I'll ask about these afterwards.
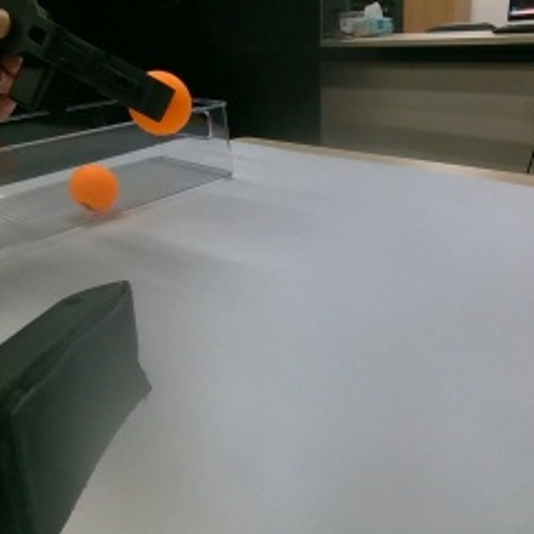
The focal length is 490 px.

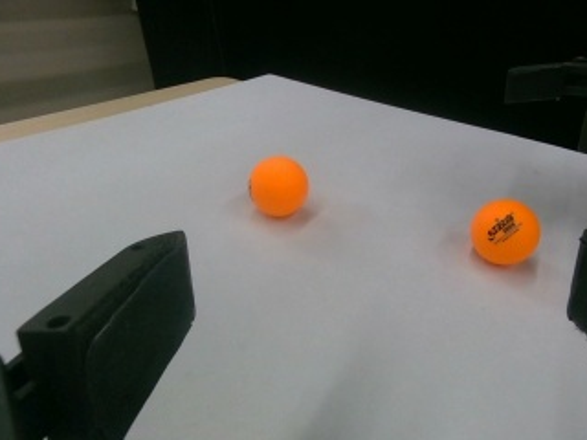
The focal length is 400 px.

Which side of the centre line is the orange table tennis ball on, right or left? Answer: right
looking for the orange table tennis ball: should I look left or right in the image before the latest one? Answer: left
